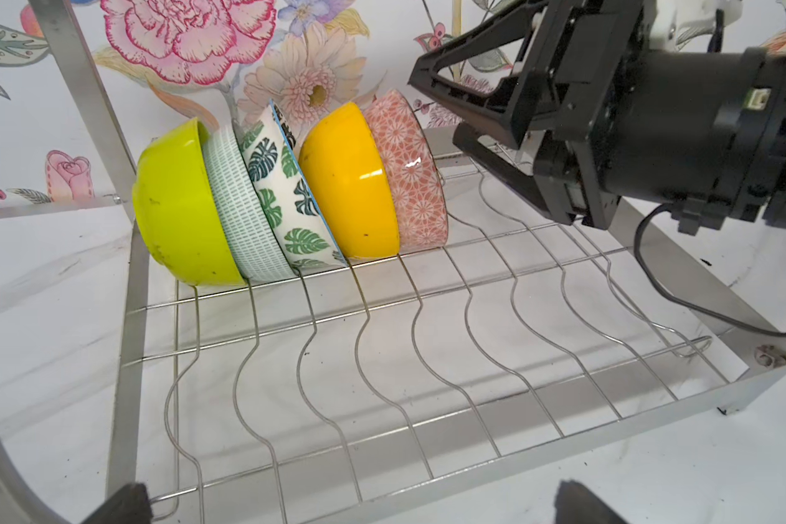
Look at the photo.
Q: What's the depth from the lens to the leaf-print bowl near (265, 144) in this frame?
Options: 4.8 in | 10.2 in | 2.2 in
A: 10.2 in
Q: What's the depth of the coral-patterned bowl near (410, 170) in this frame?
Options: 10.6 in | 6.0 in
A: 10.6 in
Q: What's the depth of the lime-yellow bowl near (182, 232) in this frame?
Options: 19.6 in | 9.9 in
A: 9.9 in
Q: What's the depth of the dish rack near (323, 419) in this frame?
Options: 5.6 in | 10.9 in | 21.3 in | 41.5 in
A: 10.9 in
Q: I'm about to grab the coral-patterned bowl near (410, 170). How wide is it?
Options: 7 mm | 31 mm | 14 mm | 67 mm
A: 31 mm
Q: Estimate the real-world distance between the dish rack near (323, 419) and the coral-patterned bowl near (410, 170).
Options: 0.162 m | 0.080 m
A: 0.162 m
